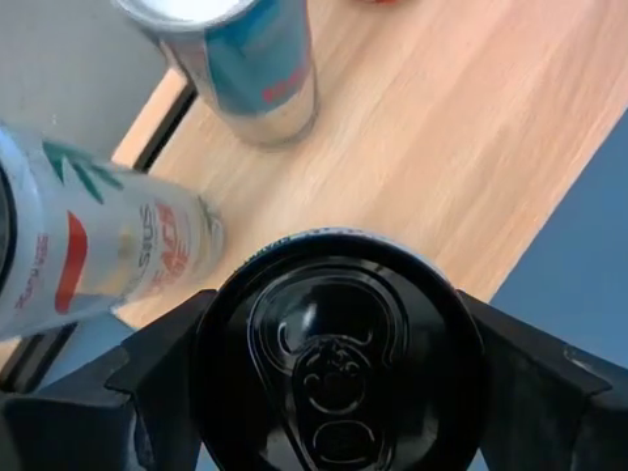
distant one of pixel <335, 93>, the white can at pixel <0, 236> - pixel <335, 93>
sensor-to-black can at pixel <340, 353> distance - 8 cm
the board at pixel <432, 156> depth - 22 cm
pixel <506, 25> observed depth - 22 cm
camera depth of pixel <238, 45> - 12 cm
